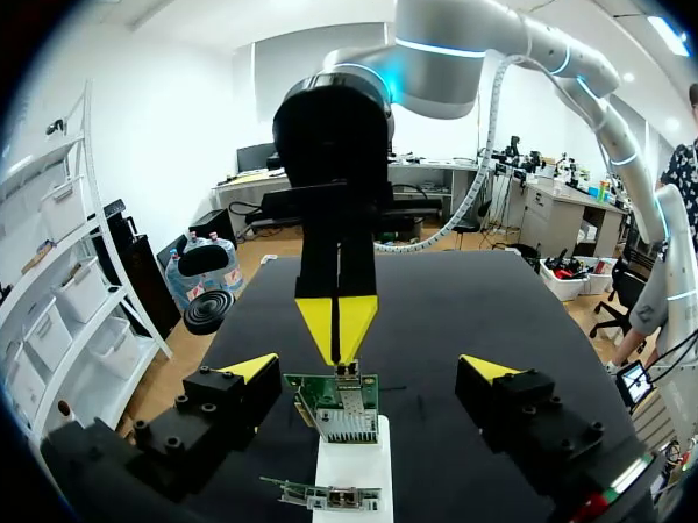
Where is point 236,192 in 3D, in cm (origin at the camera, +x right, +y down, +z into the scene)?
(-147.7, -90.6, 288.1)

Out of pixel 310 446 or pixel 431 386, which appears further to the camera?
pixel 431 386

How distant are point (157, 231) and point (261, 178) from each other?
3.952ft

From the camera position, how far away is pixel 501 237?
7.447 feet

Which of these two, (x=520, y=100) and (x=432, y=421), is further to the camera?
(x=520, y=100)

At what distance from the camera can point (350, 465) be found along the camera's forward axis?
0.194 meters

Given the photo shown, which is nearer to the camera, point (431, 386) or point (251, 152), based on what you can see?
point (431, 386)

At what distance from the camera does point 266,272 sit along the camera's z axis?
1.876 ft

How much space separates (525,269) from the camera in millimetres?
483

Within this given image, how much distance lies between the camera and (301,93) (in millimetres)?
104

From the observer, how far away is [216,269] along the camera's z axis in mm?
1219

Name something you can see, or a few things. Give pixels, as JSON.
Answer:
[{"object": "small dark optical module", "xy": [348, 371]}]

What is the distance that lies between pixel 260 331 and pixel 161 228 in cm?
212.4

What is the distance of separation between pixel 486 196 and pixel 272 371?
265.1 centimetres

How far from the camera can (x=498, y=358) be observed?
0.294 meters

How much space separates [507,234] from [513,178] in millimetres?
858

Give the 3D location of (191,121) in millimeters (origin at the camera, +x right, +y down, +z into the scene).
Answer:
(-1711, -1496, 1893)

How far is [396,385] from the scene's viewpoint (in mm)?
289
